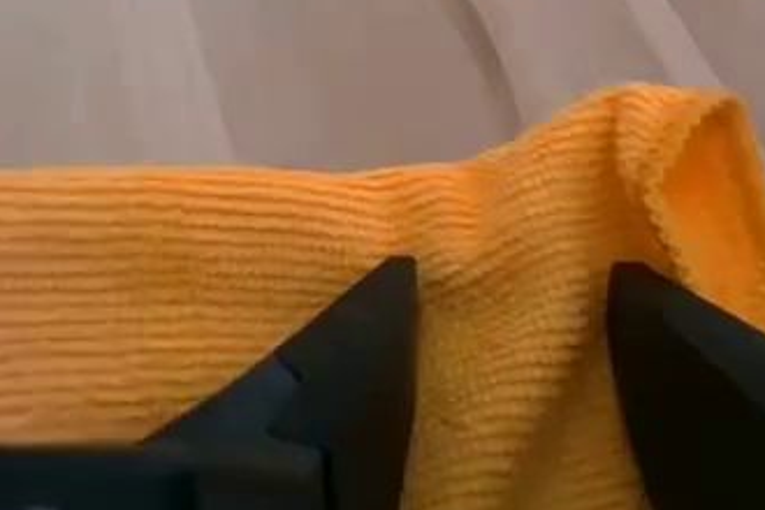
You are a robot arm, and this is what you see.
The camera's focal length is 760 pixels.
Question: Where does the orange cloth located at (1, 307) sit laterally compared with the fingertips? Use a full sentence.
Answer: The sideways correction needed to align the end effector with the orange cloth located at (1, 307) is 2.7 inches to the left.

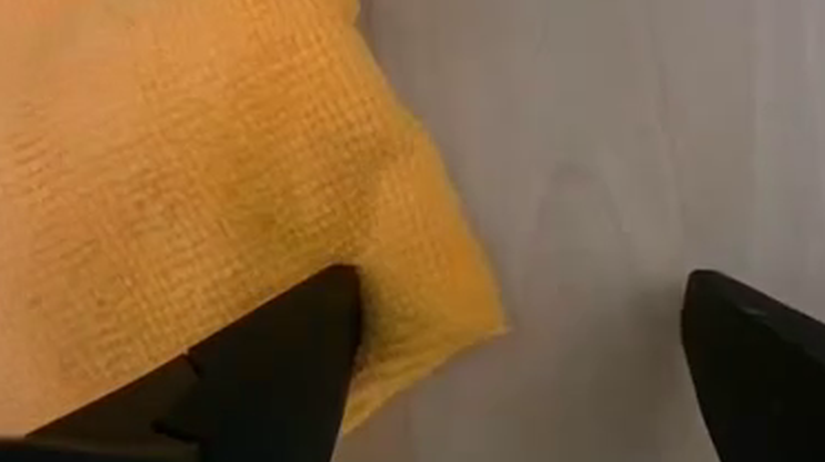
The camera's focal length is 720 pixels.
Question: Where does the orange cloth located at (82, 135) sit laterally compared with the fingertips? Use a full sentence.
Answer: The sideways correction needed to align the end effector with the orange cloth located at (82, 135) is 2.7 inches to the left.

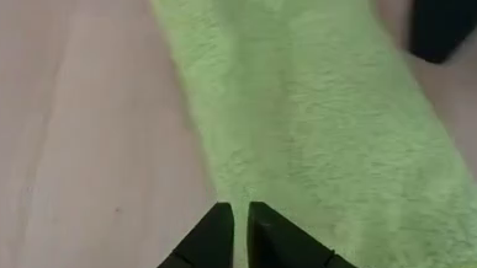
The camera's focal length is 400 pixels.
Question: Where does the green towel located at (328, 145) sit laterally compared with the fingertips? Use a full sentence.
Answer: The sideways correction needed to align the end effector with the green towel located at (328, 145) is 1.4 inches to the right.

